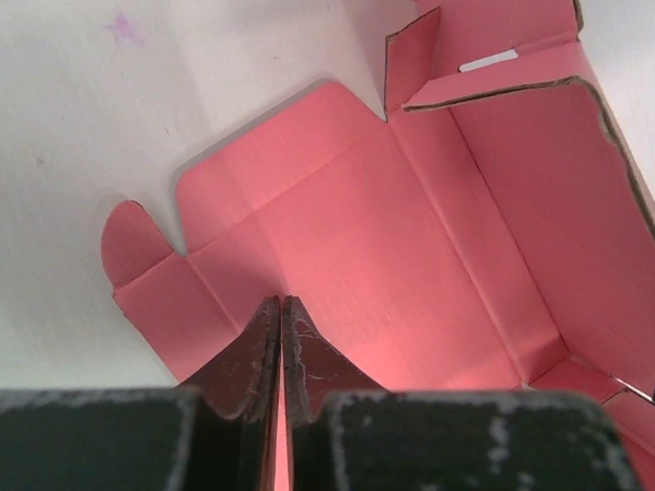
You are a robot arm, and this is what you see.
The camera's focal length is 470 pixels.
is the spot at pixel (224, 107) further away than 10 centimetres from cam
yes
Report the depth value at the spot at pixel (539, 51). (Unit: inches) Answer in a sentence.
The camera sees the spot at pixel (539, 51) at a depth of 4.3 inches.
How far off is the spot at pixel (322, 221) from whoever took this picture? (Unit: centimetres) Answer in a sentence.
Along the camera's viewing axis, the spot at pixel (322, 221) is 15.3 centimetres out.
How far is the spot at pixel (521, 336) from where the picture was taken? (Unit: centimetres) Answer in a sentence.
In this image, the depth of the spot at pixel (521, 336) is roughly 17.8 centimetres.
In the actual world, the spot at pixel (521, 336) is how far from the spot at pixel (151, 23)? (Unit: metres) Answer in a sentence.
The direct distance between the spot at pixel (521, 336) and the spot at pixel (151, 23) works out to 0.162 metres.
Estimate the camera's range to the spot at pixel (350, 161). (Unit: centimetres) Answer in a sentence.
The range from the camera to the spot at pixel (350, 161) is 15.5 centimetres.
